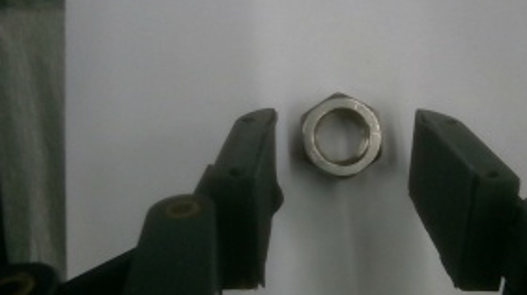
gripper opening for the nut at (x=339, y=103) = 2 centimeters
